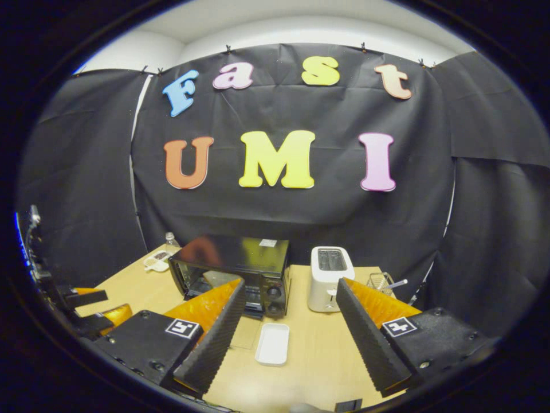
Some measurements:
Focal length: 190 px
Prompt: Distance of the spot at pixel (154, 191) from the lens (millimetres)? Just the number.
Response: 943

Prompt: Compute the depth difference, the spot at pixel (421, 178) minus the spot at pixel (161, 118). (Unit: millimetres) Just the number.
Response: -202

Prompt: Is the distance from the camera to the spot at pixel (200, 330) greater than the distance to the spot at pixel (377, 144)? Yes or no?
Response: no

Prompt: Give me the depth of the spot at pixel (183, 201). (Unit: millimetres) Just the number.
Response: 929

